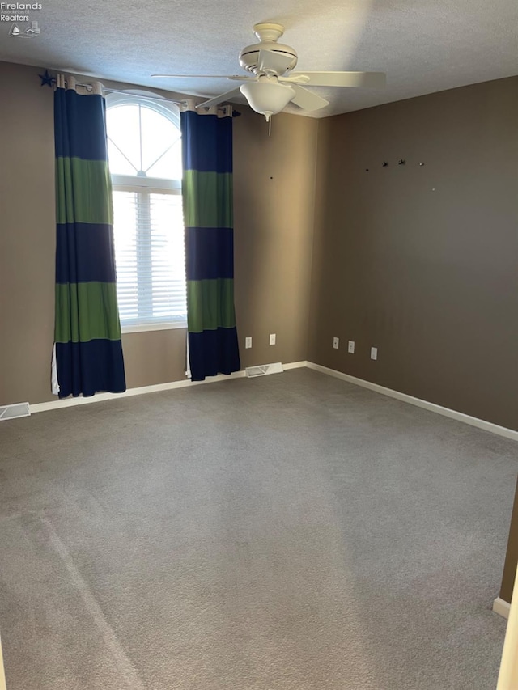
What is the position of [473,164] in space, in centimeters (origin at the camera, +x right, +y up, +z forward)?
(164, 138, 383)

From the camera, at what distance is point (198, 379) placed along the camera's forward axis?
187 inches

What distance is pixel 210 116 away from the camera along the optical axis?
439cm

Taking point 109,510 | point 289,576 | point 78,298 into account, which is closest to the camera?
point 289,576

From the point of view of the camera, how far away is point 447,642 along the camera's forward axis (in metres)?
1.87

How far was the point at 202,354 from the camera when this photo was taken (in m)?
4.72

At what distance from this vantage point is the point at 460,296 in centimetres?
402

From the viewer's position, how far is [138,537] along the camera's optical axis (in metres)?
2.46

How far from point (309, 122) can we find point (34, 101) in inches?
104

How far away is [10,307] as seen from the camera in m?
3.81

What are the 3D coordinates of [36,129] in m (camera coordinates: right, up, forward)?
(-1.65, 1.59, 3.70)

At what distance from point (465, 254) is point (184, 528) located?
2.95 meters

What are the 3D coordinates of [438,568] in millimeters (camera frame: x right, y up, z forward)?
(818, -1019, 2289)

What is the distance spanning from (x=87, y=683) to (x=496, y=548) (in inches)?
74.4

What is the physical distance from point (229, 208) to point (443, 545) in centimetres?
333

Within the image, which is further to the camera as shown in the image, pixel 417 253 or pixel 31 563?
pixel 417 253

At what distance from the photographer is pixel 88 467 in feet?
10.4

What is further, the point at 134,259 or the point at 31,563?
the point at 134,259

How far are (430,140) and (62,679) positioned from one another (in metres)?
4.23

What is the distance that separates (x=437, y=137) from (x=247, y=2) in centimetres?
216

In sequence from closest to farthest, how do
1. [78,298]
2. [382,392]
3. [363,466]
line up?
[363,466], [78,298], [382,392]

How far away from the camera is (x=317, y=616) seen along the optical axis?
1.98 m

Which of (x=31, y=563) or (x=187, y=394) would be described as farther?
(x=187, y=394)
